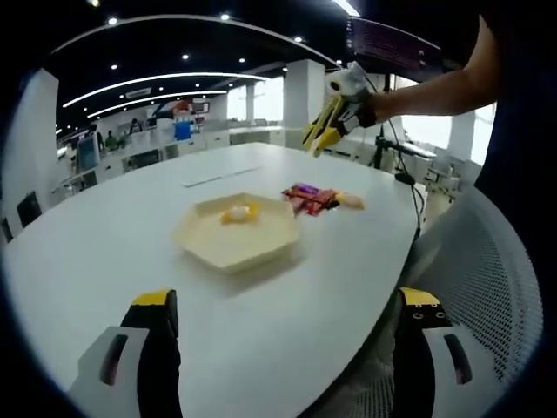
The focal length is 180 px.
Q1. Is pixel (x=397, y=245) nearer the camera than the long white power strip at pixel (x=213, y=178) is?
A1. Yes

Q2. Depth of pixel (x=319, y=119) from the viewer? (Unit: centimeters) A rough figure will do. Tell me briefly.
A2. The depth of pixel (x=319, y=119) is 34cm.

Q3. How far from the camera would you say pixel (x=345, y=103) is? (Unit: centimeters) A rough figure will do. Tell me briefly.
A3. The camera sees pixel (x=345, y=103) at a depth of 31cm.

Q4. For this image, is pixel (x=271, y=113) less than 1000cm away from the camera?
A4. Yes

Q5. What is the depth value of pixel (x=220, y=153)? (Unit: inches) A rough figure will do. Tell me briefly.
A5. The depth of pixel (x=220, y=153) is 39in.

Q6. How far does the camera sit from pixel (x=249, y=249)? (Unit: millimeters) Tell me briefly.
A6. Pixel (x=249, y=249) has a depth from the camera of 276mm.

